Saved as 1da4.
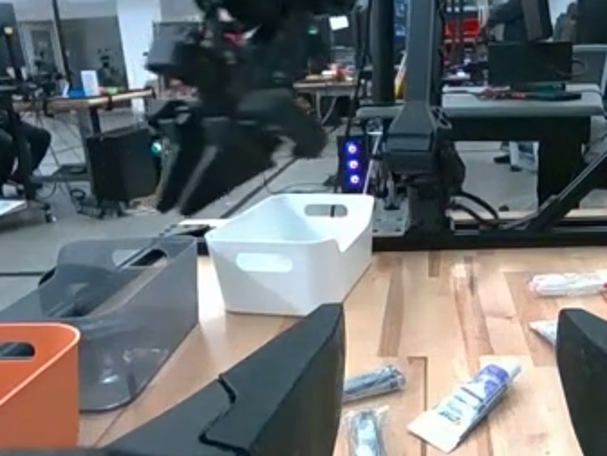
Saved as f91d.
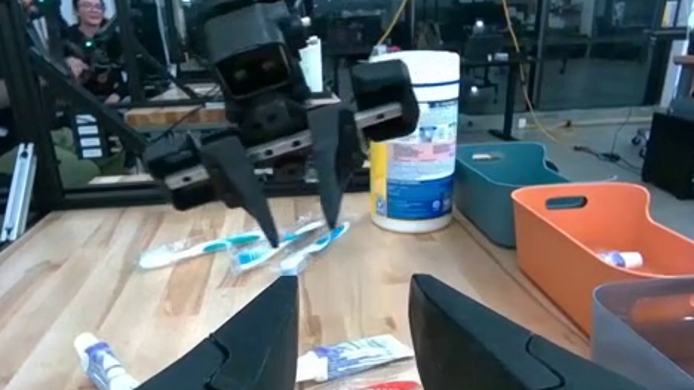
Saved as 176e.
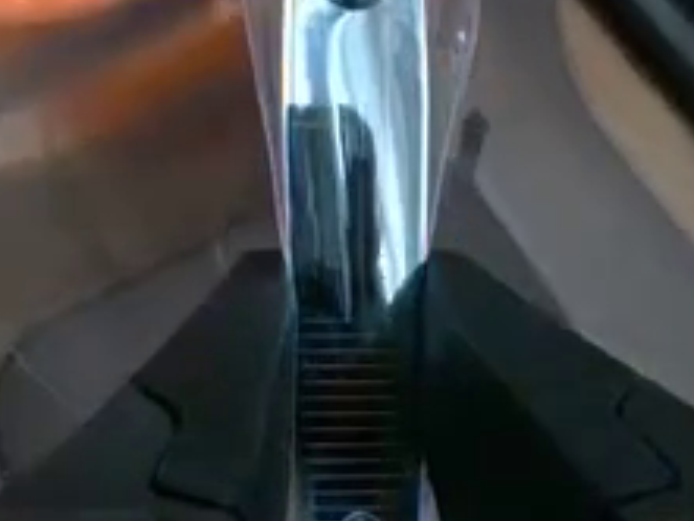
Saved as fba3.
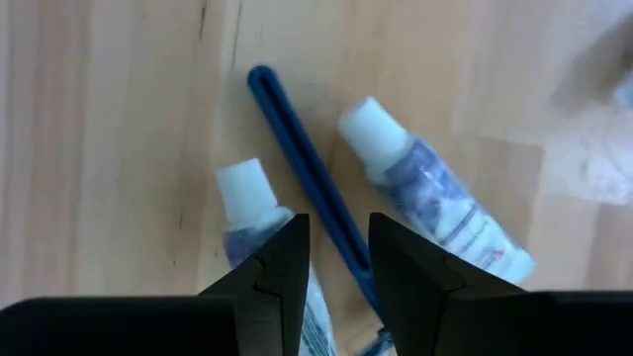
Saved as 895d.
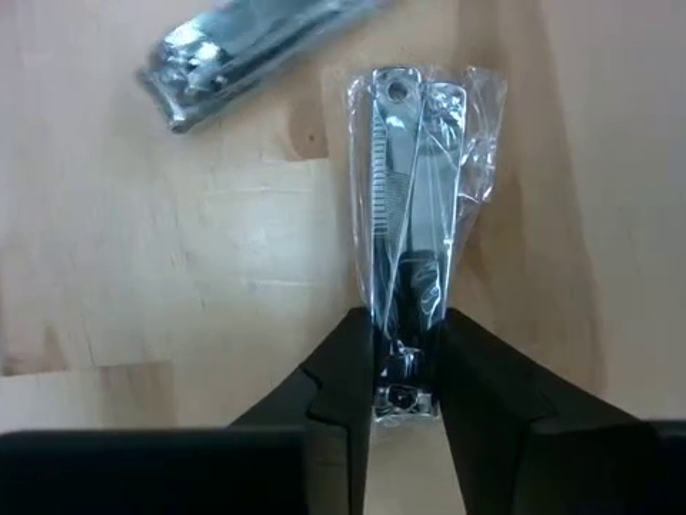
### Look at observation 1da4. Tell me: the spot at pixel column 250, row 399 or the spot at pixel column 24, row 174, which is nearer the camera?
That's the spot at pixel column 250, row 399.

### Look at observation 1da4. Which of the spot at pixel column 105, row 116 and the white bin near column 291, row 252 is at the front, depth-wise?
It's the white bin near column 291, row 252.

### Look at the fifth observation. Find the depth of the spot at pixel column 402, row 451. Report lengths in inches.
It's roughly 4.4 inches from the lens.

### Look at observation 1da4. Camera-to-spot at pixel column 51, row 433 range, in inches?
The camera is 14.5 inches from the spot at pixel column 51, row 433.

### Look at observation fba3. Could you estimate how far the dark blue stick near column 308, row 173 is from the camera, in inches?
4.6 inches or so.

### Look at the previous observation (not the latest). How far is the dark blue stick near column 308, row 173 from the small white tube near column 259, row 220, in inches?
Estimated: 1.0 inches.

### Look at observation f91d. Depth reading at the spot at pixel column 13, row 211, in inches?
About 25.1 inches from the camera.

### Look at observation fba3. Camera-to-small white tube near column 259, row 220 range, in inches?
I'd estimate 4.2 inches.

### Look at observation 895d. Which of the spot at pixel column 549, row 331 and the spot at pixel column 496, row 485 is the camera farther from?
The farther one is the spot at pixel column 549, row 331.

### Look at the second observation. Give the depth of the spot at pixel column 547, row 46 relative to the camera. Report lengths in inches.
173.6 inches or so.

